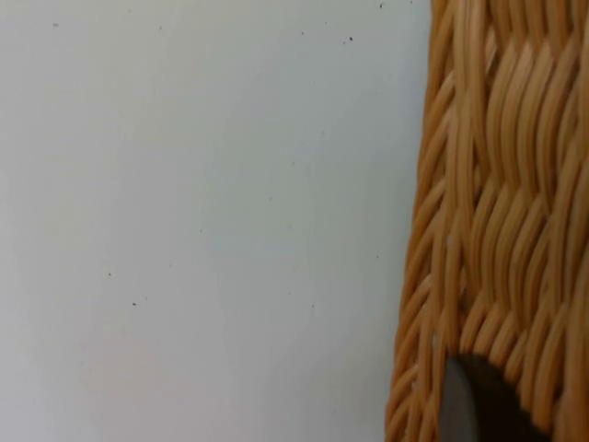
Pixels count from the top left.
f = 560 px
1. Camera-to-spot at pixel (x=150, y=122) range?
Approx. 20.4cm
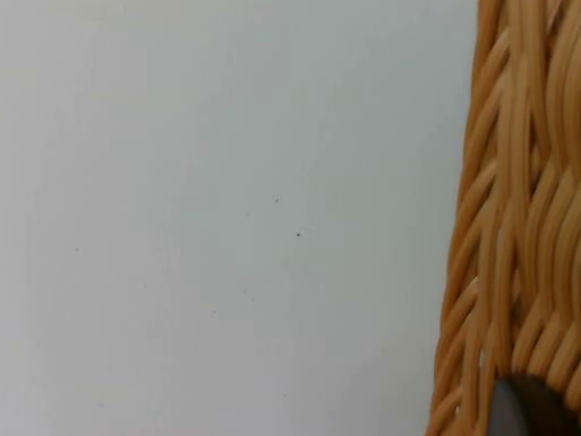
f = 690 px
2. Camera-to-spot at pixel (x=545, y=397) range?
Approx. 10.2cm
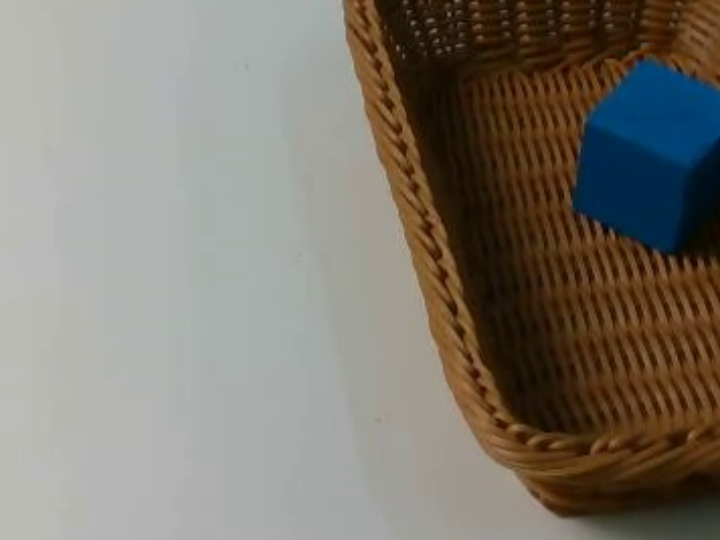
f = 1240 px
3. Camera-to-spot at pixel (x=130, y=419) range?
Approx. 48.7cm
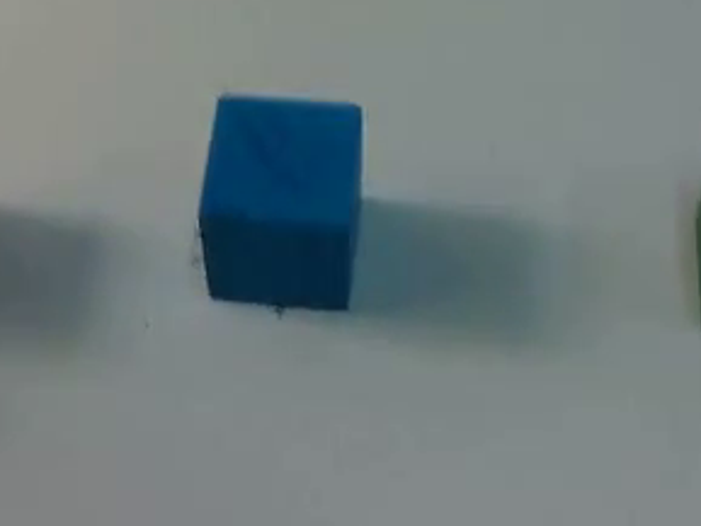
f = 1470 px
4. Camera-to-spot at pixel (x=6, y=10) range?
Approx. 58.9cm
